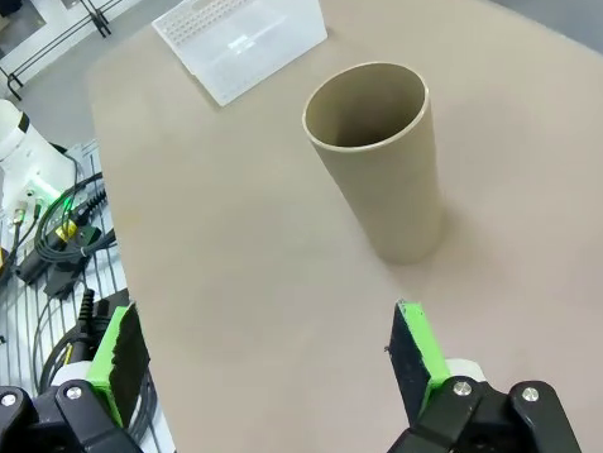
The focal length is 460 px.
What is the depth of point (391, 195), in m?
0.302
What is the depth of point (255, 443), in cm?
32.8
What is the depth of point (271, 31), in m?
0.598
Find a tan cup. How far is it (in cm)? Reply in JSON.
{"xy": [368, 125], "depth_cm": 35.1}
